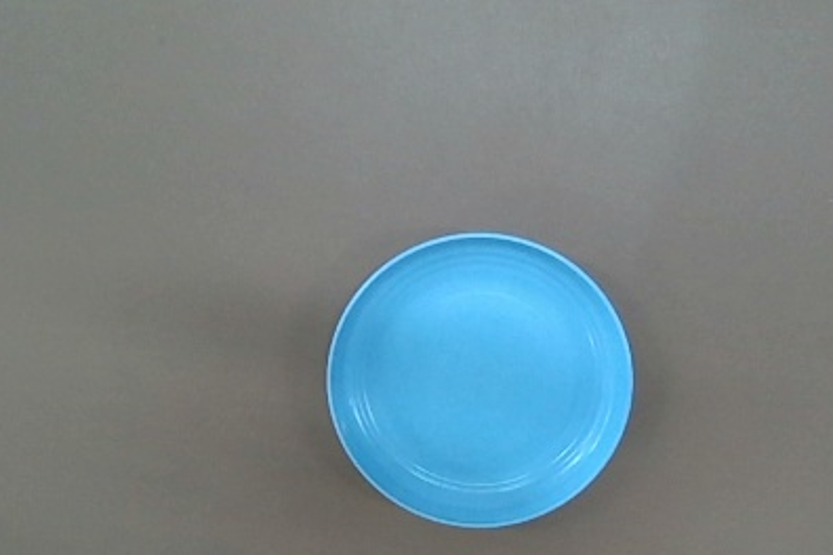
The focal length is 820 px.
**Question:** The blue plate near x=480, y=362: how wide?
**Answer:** 19.5 cm

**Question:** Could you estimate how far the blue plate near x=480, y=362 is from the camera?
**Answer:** 54.3 cm

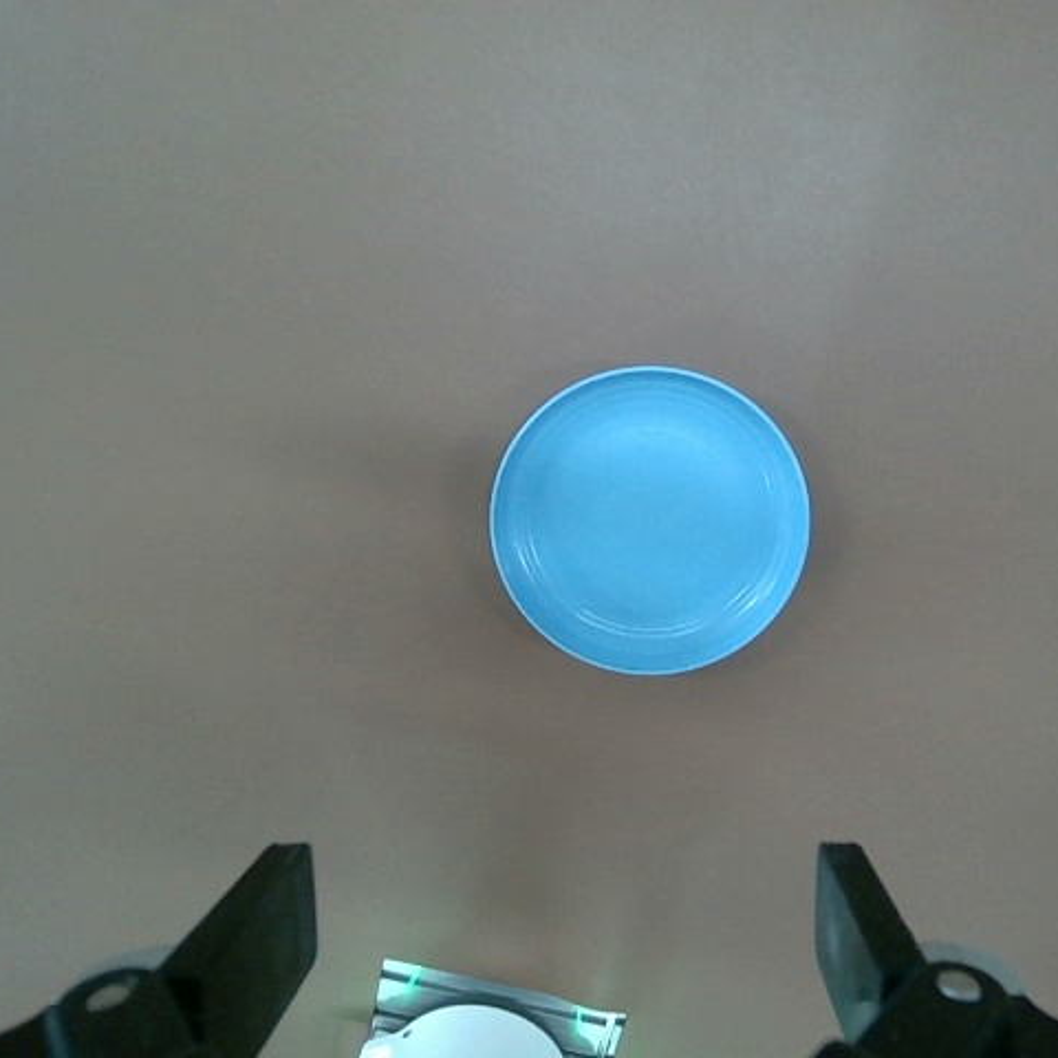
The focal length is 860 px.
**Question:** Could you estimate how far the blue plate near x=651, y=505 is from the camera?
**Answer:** 54.4 cm

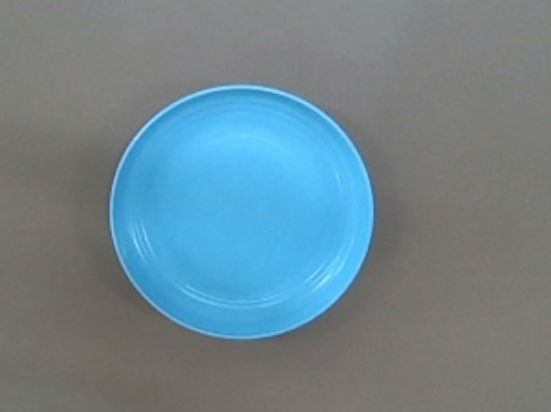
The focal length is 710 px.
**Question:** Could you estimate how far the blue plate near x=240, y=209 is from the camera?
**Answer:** 55.0 cm

